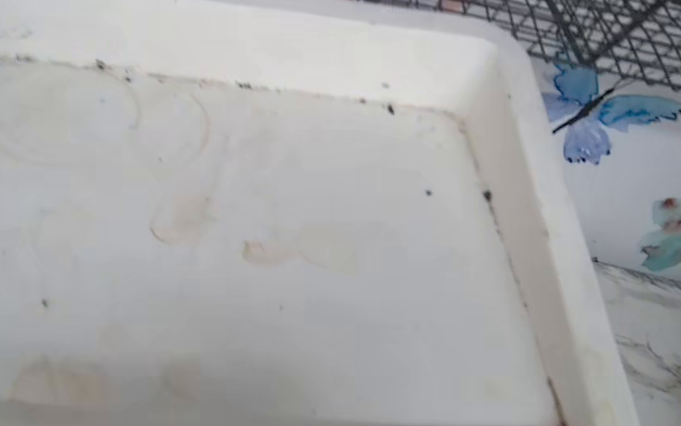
<question>The spot at pixel column 521, row 207 or the spot at pixel column 435, row 349: which one is nearer the camera? Answer in a sentence.</question>
<answer>Between the spot at pixel column 521, row 207 and the spot at pixel column 435, row 349, the one closer to the camera is the spot at pixel column 435, row 349.</answer>
<question>Checking: how far is the spot at pixel column 388, row 61 from my camera right now? Answer in a sentence.</question>
<answer>The spot at pixel column 388, row 61 has a depth from the camera of 24.2 cm.</answer>
<question>Of the two, the spot at pixel column 568, row 121 and the spot at pixel column 499, row 123, which is closest to the camera? Answer in a sentence.</question>
<answer>Comparing how far the spot at pixel column 568, row 121 and the spot at pixel column 499, row 123 are from the camera, the nearer is the spot at pixel column 499, row 123.</answer>
<question>What is the depth value of the spot at pixel column 363, row 157? Answer in a sentence.</question>
<answer>Along the camera's viewing axis, the spot at pixel column 363, row 157 is 22.8 cm out.</answer>
<question>distance from camera to the spot at pixel column 114, row 261? Answer in a sentence.</question>
<answer>The spot at pixel column 114, row 261 has a depth from the camera of 16.7 cm.</answer>
